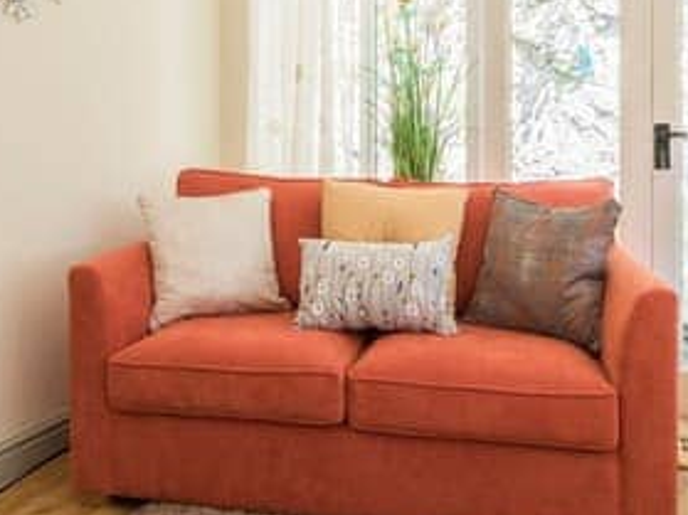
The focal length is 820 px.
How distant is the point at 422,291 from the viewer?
94.7 inches

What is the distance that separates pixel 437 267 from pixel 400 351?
1.09ft

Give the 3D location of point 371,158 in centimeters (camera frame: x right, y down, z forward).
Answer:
(10, -42, 345)

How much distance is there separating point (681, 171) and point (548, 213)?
87 centimetres

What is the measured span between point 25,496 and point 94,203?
0.99 m

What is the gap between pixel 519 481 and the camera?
6.94 feet

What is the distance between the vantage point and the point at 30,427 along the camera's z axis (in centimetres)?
259

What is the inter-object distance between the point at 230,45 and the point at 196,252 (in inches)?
54.8

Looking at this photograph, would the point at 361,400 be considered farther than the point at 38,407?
No

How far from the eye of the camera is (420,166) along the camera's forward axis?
323 centimetres

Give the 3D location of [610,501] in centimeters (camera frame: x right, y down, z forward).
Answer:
(61, 56, 208)

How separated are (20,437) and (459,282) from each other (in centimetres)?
146

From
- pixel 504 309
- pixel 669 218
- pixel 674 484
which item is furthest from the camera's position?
pixel 669 218

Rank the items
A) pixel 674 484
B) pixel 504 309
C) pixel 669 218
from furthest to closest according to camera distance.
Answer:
pixel 669 218 > pixel 504 309 > pixel 674 484

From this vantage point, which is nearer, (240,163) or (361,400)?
(361,400)

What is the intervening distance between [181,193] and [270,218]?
38cm

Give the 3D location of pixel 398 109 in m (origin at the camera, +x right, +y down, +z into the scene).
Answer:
(0.21, -0.59, 3.26)

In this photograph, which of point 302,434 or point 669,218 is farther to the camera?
point 669,218

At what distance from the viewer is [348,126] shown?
337cm

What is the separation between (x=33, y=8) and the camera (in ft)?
8.05

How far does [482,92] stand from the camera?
328 cm

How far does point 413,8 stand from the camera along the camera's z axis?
3.36 m

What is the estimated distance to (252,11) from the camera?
11.0ft
